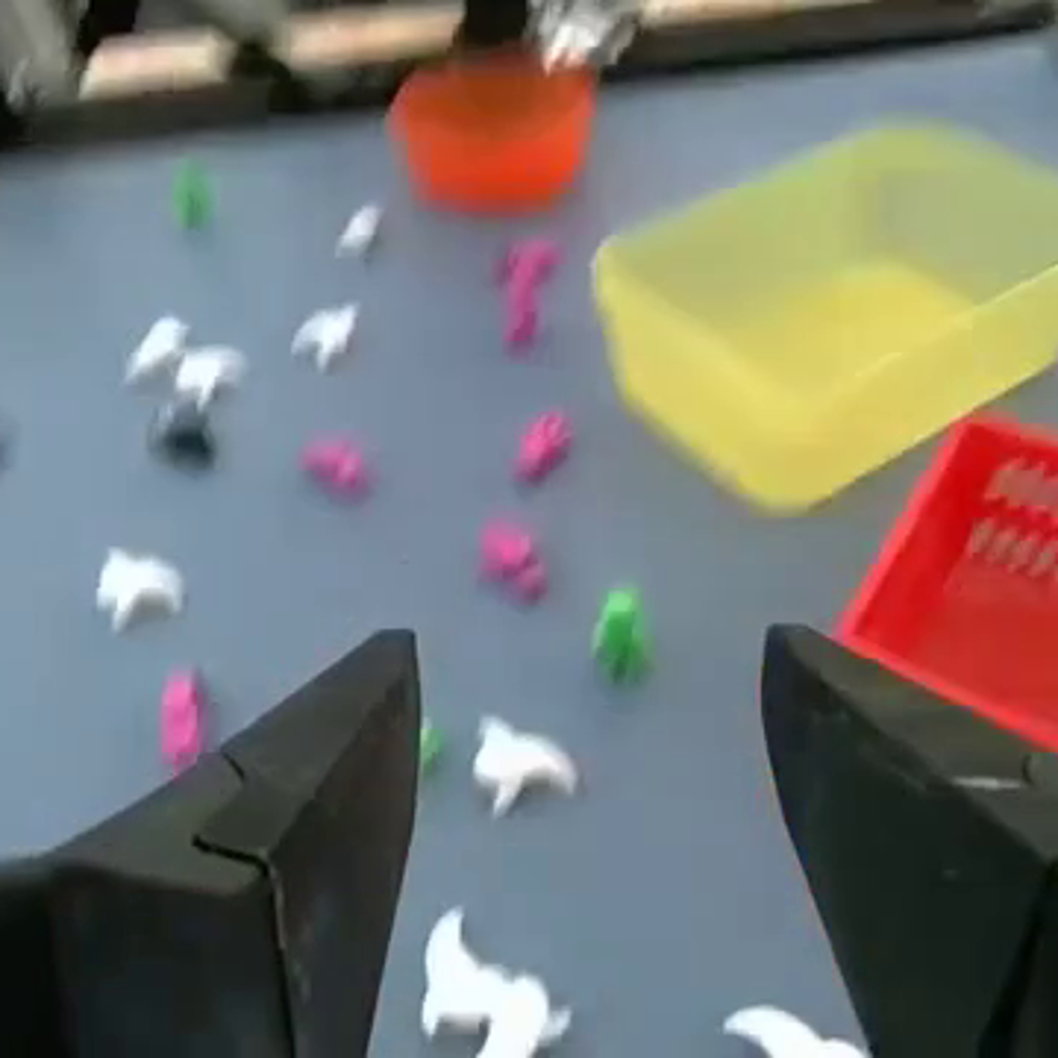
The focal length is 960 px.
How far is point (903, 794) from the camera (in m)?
0.077
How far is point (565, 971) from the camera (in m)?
0.263
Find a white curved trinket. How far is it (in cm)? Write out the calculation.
Location: (518, 762)
Opposite edges: (473, 772), (560, 747)
Size in pixels = √((560 − 473)² + (772 − 747)²) = 91 px
True size ≈ 2.9 cm
Depth = focal length × true size ÷ size in pixels = 960 × 2.9 ÷ 91 = 30.6 cm
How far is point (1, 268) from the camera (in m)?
0.572
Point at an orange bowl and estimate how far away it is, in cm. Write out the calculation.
Location: (480, 92)
Opposite edges: (392, 132), (589, 132)
Size in pixels = 589 − 392 = 197 px
True size ≈ 11.2 cm
Depth = focal length × true size ÷ size in pixels = 960 × 11.2 ÷ 197 = 54.6 cm
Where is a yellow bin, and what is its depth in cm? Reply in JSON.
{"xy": [859, 292], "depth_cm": 45.8}
